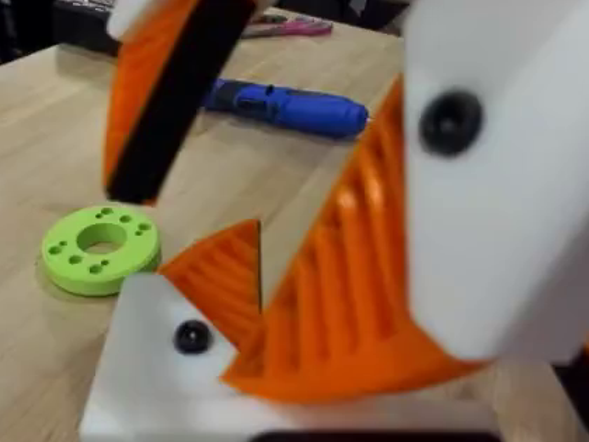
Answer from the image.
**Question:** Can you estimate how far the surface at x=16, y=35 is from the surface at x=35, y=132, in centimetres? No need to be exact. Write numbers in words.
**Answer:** Two hundred forty-one centimetres

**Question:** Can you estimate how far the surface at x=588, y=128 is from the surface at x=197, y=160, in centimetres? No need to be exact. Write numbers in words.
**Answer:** Forty-nine centimetres

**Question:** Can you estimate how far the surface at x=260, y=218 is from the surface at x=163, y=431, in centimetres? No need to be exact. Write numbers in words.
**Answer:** Thirty-eight centimetres

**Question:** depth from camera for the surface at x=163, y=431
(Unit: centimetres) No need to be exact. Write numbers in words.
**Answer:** Nine centimetres

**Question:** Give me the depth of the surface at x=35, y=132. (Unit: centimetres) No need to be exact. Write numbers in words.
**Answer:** Fifty-four centimetres

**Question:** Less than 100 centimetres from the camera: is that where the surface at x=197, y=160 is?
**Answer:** Yes

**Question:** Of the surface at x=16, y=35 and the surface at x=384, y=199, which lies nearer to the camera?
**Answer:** The surface at x=384, y=199

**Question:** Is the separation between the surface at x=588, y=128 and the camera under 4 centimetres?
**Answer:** No

